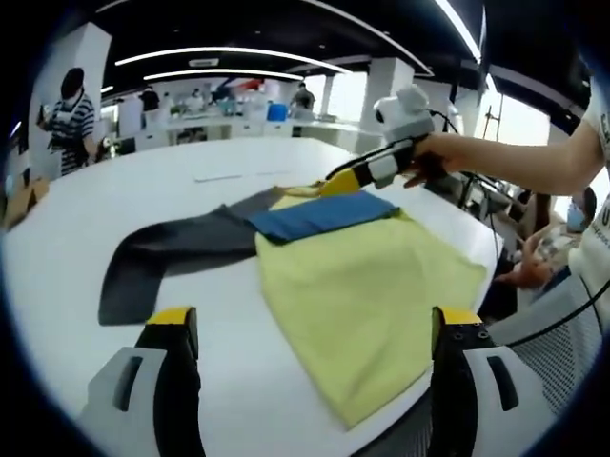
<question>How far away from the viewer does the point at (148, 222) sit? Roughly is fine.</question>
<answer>28 cm from the camera.</answer>
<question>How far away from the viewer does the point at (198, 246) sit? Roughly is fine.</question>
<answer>24 cm from the camera.</answer>
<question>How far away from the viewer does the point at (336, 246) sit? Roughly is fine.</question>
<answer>31 cm from the camera.</answer>
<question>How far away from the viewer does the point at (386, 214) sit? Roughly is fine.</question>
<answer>40 cm from the camera.</answer>
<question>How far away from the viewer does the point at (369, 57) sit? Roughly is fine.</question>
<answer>323 cm from the camera.</answer>
